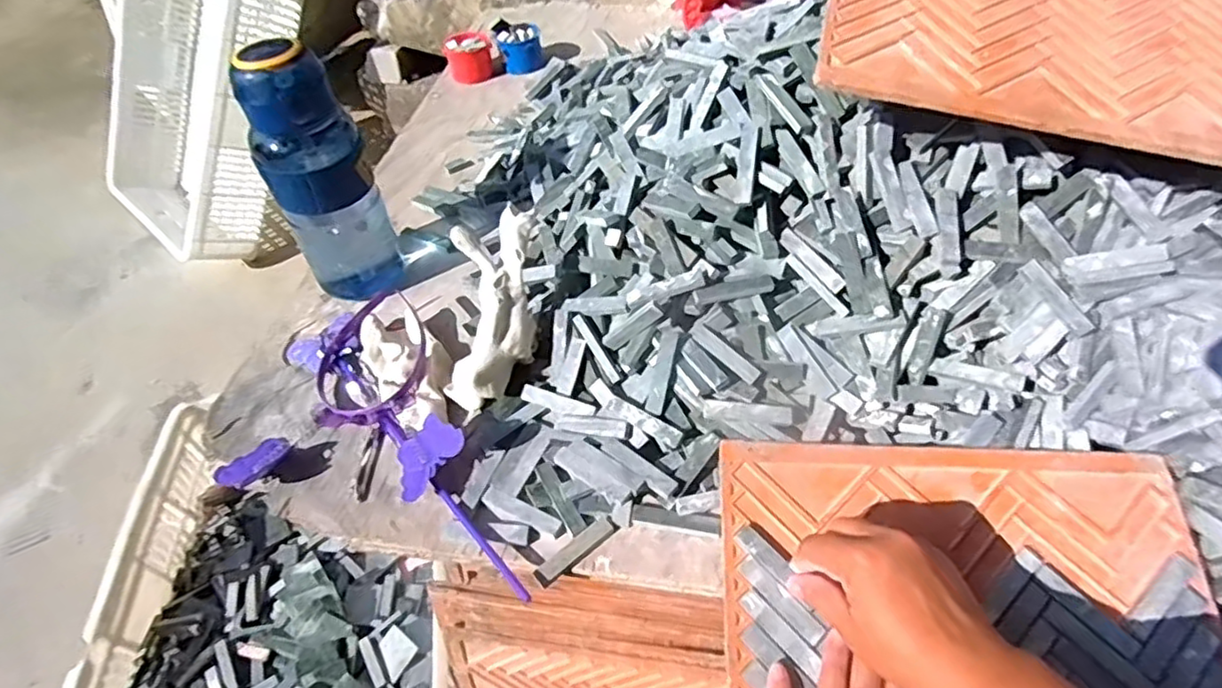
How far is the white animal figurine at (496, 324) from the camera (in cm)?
51.2
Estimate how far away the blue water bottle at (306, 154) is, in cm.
55.4
